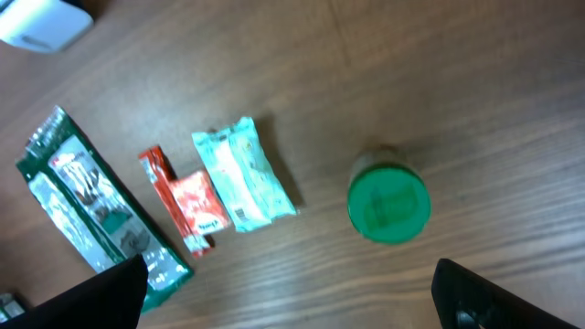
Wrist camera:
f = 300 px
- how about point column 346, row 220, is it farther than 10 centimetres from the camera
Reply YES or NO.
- YES
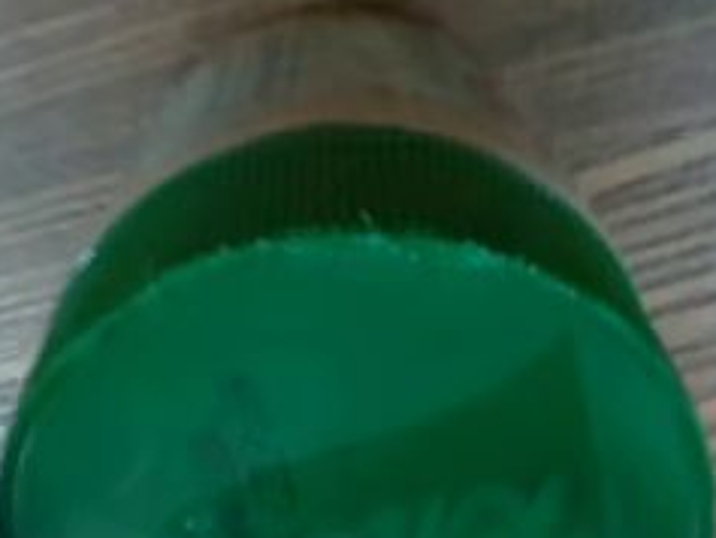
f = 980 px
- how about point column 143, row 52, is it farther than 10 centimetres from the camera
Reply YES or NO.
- YES
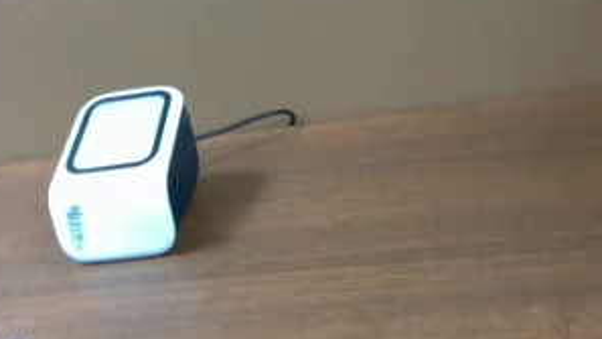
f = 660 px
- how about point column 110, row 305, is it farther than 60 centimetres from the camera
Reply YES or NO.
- NO
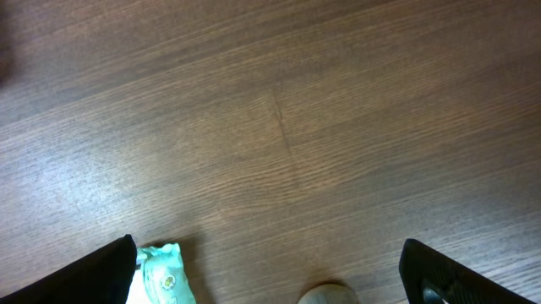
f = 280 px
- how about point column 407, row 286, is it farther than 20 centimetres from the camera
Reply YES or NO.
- NO
